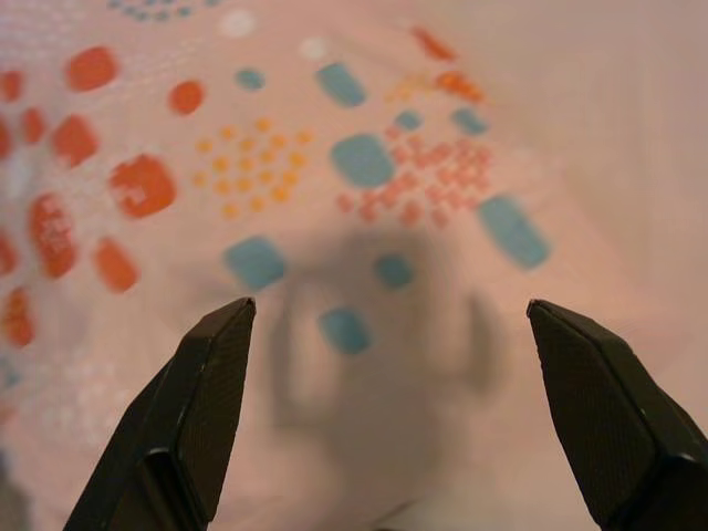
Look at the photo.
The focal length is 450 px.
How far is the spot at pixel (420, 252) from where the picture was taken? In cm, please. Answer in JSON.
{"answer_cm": 18.6}
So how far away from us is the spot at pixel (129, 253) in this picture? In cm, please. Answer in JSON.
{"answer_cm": 19.3}
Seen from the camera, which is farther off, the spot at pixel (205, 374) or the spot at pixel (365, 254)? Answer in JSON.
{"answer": "spot at pixel (365, 254)"}
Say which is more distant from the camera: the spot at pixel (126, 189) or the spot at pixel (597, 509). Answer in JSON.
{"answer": "spot at pixel (126, 189)"}
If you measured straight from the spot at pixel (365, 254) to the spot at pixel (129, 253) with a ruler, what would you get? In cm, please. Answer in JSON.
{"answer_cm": 10.2}
